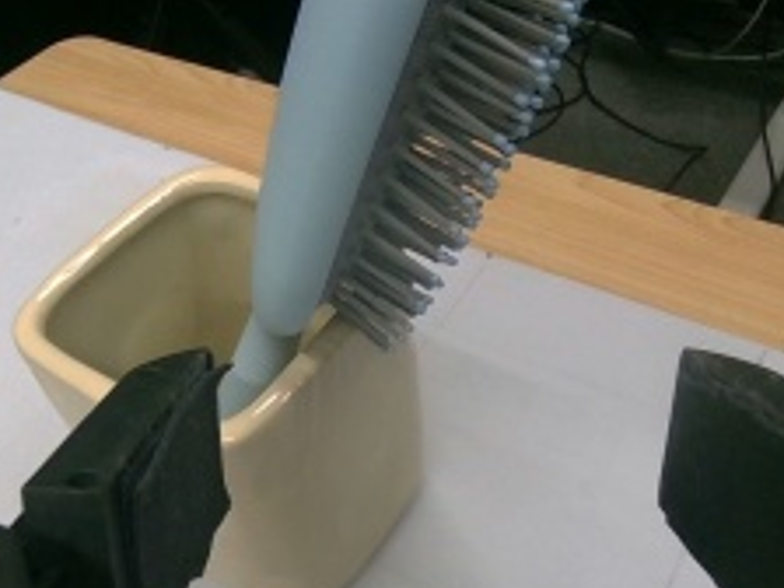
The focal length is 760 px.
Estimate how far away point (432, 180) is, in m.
0.147
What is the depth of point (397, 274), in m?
0.162
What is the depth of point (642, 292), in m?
0.346
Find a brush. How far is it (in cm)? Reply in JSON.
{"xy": [428, 43], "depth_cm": 13.7}
